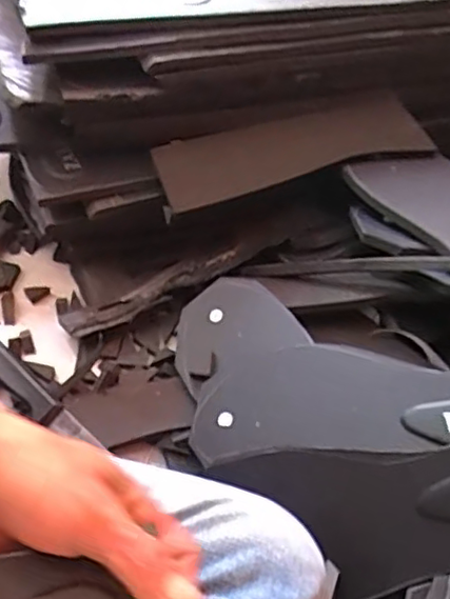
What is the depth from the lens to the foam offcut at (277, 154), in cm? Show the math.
Opposite edges: (160, 183), (416, 121)
True size across the view ≈ 23.7 cm
Apparent size = √((416 − 160)² + (183 − 121)²) = 263 px
Focal length ≈ 660 px
Distance = focal length × true size / apparent size = 660 × 23.7 / 263 = 59.5 cm
